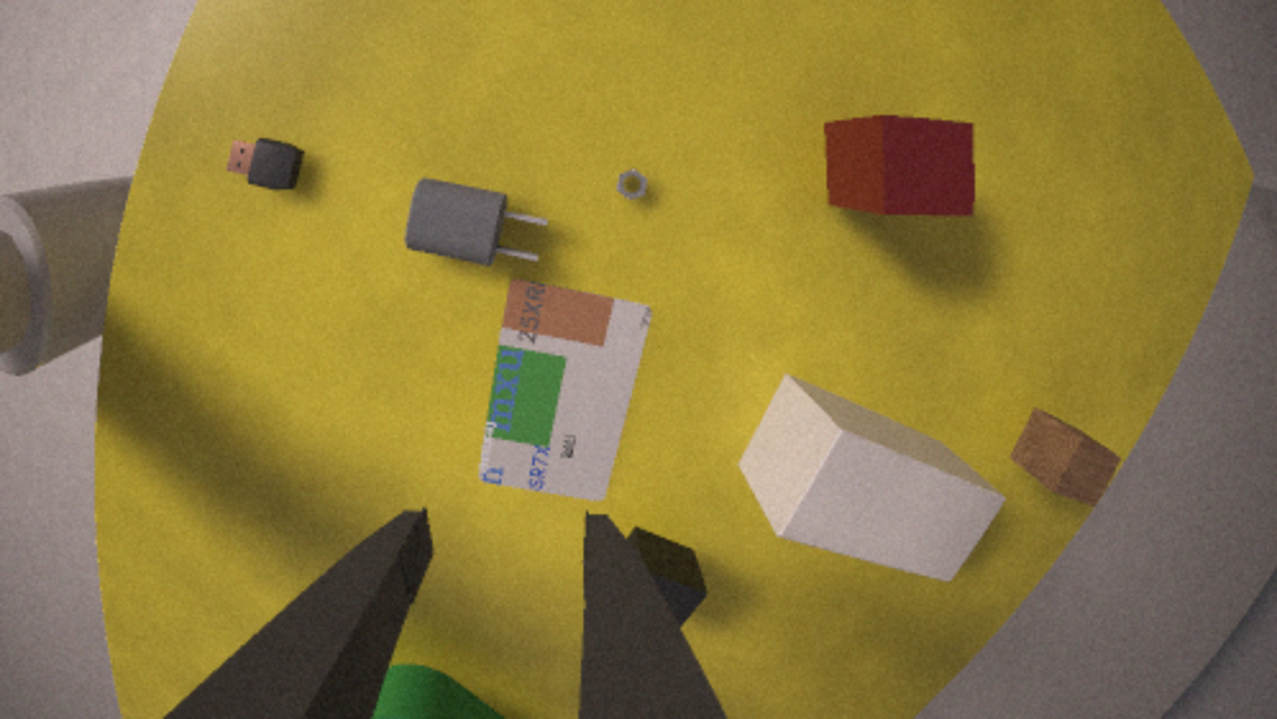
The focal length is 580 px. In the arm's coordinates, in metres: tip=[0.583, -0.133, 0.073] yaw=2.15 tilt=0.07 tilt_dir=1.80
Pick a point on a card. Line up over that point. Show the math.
Card: pixel (561, 390)
Going straight down, the gripper lands at: (528, 393)
Gap right in the image ≈ 0.012 m
Gap up in the image ≈ 0.000 m
Image right, in the arm's axes = (cos(yaw), sin(yaw)) = (cos(2.15), sin(2.15)) = (-0.547, 0.837)
Image up, in the arm's axes = (-sin(yaw), cos(yaw)) = (-0.837, -0.547)
Move = gap right × image right + gap up × image up = 0.012 × (-0.547, 0.837) + 0.000 × (-0.837, -0.547) = (-0.007, 0.010) m
Target = tip + move = (0.583, -0.133) + (-0.007, 0.010) = (0.576, -0.123) m
Distance to move = √((-0.007)² + 0.010²) = 0.012 m
Lined up before moving (within 0.02 m)? 0.012 < 0.02, so yes
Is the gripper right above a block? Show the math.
Block: pixel (866, 484)
Going straight down, the gripper lands at: (528, 393)
Gap right in the image ≈ 0.117 m
Gap up in the image ≈ -0.016 m
Image right, in the arm's axes = (cos(yaw), sin(yaw)) = (cos(2.15), sin(2.15)) = (-0.547, 0.837)
Image up, in the arm's axes = (-sin(yaw), cos(yaw)) = (-0.837, -0.547)
Move = gap right × image right + gap up × image up = 0.117 × (-0.547, 0.837) + (-0.016) × (-0.837, -0.547) = (-0.051, 0.107) m
Target = tip + move = (0.583, -0.133) + (-0.051, 0.107) = (0.532, -0.026) m
Distance to move = √((-0.051)² + 0.107²) = 0.119 m
Lined up (within 0.02 m)? 0.119 ≥ 0.02, so no
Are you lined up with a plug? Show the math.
Plug: pixel (461, 221)
Going straight down, the gripper lands at: (528, 393)
Gap right in the image ≈ -0.019 m
Gap up in the image ≈ 0.068 m
Image right, in the arm's axes = (cos(yaw), sin(yaw)) = (cos(2.15), sin(2.15)) = (-0.547, 0.837)
Image up, in the arm's axes = (-sin(yaw), cos(yaw)) = (-0.837, -0.547)
Move = gap right × image right + gap up × image up = -0.019 × (-0.547, 0.837) + 0.068 × (-0.837, -0.547) = (-0.047, -0.053) m
Target = tip + move = (0.583, -0.133) + (-0.047, -0.053) = (0.536, -0.186) m
Distance to move = √((-0.047)² + (-0.053)²) = 0.071 m
Lined up (within 0.02 m)? 0.071 ≥ 0.02, so no
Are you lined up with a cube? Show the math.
Cube: pixel (671, 571)
Going straight down, the gripper lands at: (528, 393)
Gap right in the image ≈ 0.056 m
Gap up in the image ≈ -0.071 m
Image right, in the arm's axes = (cos(yaw), sin(yaw)) = (cos(2.15), sin(2.15)) = (-0.547, 0.837)
Image up, in the arm's axes = (-sin(yaw), cos(yaw)) = (-0.837, -0.547)
Move = gap right × image right + gap up × image up = 0.056 × (-0.547, 0.837) + (-0.071) × (-0.837, -0.547) = (0.029, 0.086) m
Target = tip + move = (0.583, -0.133) + (0.029, 0.086) = (0.612, -0.047) m
Distance to move = √(0.029² + 0.086²) = 0.091 m
Lined up (within 0.02 m)? 0.091 ≥ 0.02, so no
